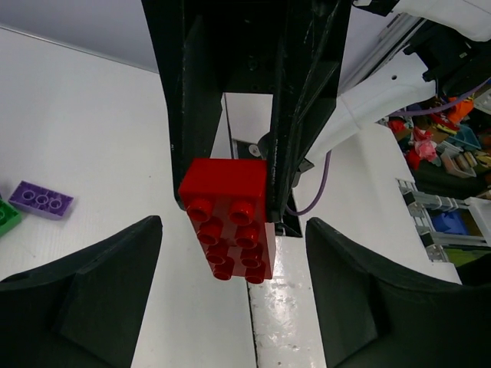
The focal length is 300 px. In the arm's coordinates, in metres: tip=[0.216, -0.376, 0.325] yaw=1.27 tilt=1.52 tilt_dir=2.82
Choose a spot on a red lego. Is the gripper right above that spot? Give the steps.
Red lego: at (222, 192)
Where the gripper would land: (231, 222)
Gap right in the image ≈ -0.020 m
Gap up in the image ≈ -0.011 m (measured parallel to the ground, though from here the point appears above the landing spot)
Image right, in the arm's axes = (cos(yaw), sin(yaw)) = (cos(1.27), sin(1.27)) = (0.296, 0.955)
Image up, in the arm's axes = (-sin(yaw), cos(yaw)) = (-0.955, 0.296)
Move = gap right × image right + gap up × image up = -0.020 × (0.296, 0.955) + (-0.011) × (-0.955, 0.296) = (0.005, -0.022) m
Target = tip + move = (0.216, -0.376) + (0.005, -0.022) = (0.221, -0.398) m
Distance to move = √(0.005² + (-0.022)²) = 0.023 m
Lined up (within 0.02 m)? 0.023 ≥ 0.02, so no
